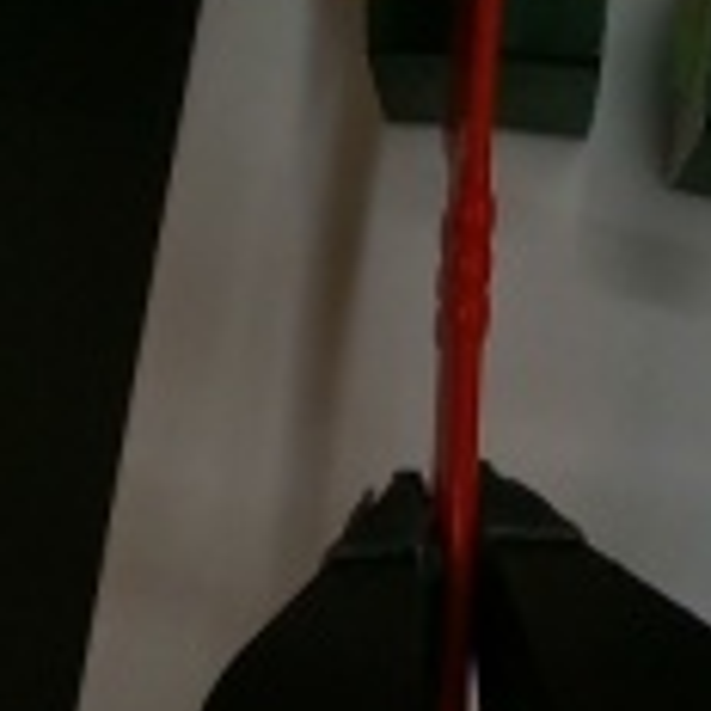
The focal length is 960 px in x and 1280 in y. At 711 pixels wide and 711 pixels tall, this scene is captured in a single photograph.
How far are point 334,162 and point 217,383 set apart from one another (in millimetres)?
43

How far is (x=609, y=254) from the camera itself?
0.644ft

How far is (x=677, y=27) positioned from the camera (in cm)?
19.7

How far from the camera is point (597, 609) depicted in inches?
3.65

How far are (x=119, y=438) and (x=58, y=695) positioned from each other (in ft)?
0.142

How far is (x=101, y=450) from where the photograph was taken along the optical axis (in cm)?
20.6

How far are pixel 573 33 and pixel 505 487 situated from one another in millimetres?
70

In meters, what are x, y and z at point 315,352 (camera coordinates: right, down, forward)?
(-0.008, 0.000, 0.202)

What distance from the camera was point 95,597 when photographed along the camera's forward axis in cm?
20.5

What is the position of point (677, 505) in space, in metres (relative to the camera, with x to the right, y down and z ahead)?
(0.065, 0.023, 0.192)

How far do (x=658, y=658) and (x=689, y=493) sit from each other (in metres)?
0.115

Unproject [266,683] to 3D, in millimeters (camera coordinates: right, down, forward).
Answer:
(-8, 22, 86)

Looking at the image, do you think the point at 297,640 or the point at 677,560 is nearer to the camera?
the point at 297,640

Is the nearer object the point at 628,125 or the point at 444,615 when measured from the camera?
the point at 444,615

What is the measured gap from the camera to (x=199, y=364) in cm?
20.4

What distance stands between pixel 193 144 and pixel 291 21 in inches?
1.13

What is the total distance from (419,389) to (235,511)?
0.141 ft

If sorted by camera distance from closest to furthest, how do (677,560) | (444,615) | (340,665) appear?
(340,665), (444,615), (677,560)

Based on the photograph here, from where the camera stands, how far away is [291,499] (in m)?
0.200

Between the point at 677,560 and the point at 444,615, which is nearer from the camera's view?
the point at 444,615

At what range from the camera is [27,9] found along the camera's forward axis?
21.4cm

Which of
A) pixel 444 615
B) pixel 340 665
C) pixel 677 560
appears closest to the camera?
pixel 340 665

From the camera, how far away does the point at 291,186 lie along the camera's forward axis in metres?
0.204
